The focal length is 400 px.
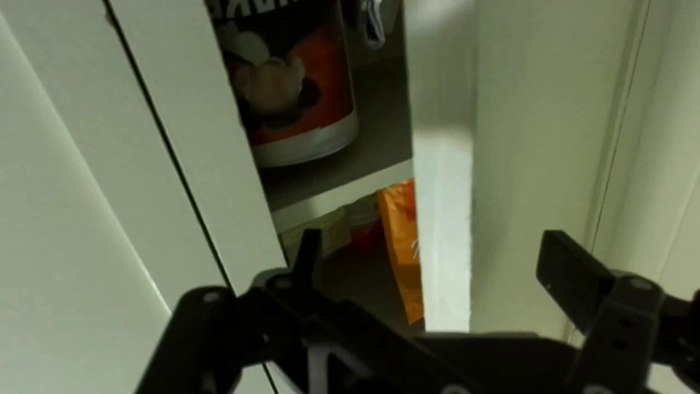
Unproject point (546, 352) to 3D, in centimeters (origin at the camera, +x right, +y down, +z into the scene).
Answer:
(4.4, 3.5, 9.1)

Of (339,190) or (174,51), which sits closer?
(174,51)

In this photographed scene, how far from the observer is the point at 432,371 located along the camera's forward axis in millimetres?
74

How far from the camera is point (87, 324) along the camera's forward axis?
0.286 m

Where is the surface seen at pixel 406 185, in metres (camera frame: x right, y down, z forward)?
(0.052, -0.012, 0.392)

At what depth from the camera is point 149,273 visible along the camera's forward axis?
286mm

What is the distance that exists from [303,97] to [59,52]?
0.509 ft

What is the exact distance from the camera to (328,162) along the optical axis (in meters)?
0.380

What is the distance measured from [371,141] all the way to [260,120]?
0.132m

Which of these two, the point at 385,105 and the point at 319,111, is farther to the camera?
the point at 385,105

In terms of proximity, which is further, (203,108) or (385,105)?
(385,105)

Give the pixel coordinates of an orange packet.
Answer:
(402, 241)

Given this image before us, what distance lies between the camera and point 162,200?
265 millimetres

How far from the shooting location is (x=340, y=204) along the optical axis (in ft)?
1.165

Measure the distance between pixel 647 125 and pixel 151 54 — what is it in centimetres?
47.5

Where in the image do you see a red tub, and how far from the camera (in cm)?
(296, 96), 31.1 cm

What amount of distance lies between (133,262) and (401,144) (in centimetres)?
25.1

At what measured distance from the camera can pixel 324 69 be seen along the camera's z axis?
0.315 metres

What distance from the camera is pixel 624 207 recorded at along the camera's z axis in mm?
528
